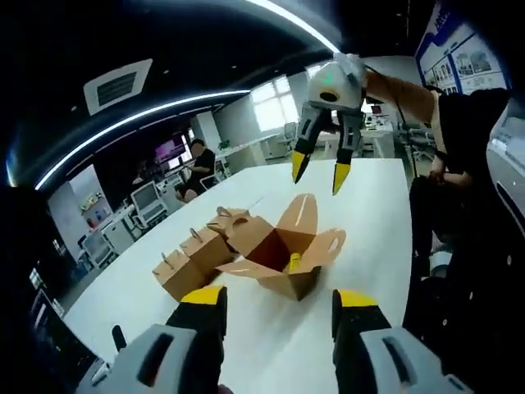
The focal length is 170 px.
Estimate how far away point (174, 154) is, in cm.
269.3
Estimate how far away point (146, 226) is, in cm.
200.9
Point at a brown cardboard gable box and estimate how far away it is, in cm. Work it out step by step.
Location: (267, 245)
Edge pixels: (248, 218), (318, 274)
Apparent span = √((318 - 248)² + (274 - 218)²) = 90 px
Physical span ≈ 18.2 cm
Depth = focal length × physical span / apparent span = 170 × 18.2 / 90 = 34.4 cm
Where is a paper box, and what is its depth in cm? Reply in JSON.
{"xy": [177, 274], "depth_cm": 31.8}
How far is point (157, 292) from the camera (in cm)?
38.0
